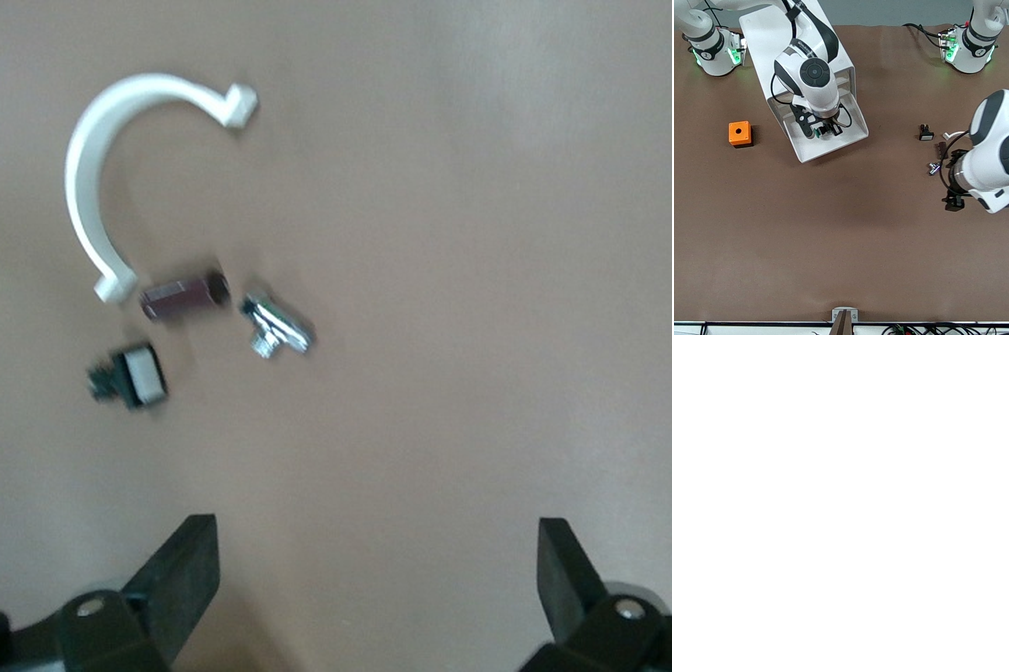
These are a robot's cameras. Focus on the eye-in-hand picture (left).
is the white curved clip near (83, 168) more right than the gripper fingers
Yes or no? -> No
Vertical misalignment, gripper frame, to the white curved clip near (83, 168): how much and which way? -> Up: 17.4 cm
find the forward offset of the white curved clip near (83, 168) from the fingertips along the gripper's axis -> 27.1 cm
